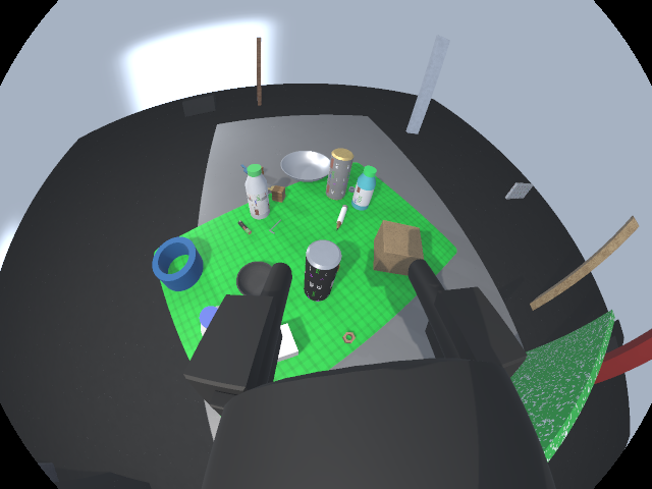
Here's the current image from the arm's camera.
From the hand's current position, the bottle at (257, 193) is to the left.
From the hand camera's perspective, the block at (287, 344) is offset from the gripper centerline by 0.213m down.
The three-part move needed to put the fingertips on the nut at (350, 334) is 0.027m right, 0.244m down and 0.166m forward.
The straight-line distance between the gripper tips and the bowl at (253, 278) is 0.347m.
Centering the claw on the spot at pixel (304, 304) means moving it 0.061m left and 0.215m down.
